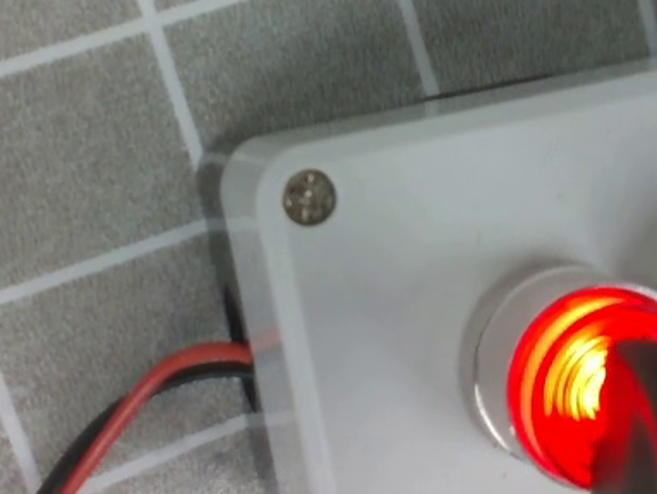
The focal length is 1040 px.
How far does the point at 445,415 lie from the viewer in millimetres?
136

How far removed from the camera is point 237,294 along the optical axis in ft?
0.636

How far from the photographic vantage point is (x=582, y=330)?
4.77 inches

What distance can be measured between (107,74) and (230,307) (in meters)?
0.049

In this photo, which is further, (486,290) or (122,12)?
(122,12)

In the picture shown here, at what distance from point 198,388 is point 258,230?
0.076m

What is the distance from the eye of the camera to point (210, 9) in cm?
19.0

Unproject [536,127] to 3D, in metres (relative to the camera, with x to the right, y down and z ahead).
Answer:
(0.026, -0.015, 0.133)

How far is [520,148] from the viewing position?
0.133m

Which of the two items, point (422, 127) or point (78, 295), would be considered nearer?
point (422, 127)

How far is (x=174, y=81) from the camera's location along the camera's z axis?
19.0 centimetres

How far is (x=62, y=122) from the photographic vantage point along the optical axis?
0.186 m

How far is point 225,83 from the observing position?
0.192 meters

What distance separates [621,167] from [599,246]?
0.011 meters

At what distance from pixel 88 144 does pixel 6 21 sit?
0.086ft

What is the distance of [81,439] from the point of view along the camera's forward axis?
0.614ft

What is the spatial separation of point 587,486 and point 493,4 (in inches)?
4.19

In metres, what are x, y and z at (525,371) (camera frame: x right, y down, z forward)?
(0.023, 0.014, 0.123)

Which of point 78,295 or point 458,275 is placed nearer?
point 458,275

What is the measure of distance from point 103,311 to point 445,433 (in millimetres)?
80

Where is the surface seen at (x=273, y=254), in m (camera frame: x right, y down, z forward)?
(-0.007, 0.001, 0.129)
